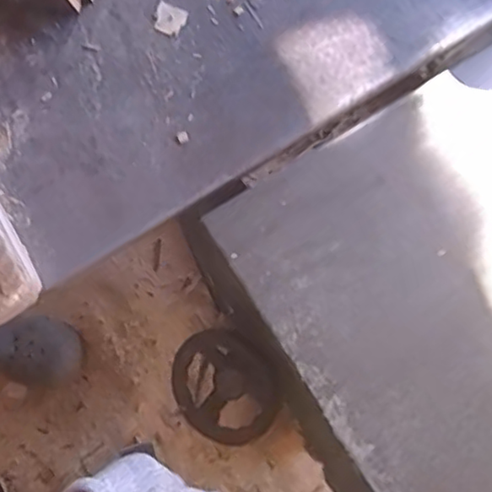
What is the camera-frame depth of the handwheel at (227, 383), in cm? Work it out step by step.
Edge pixels: (227, 327), (227, 447)
Real span across the view ≈ 12.8 cm
Span in the image = 447 - 327 = 120 px
Focal length ≈ 640 px
Distance = focal length * real span / span in the image = 640 * 12.8 / 120 = 68.3 cm
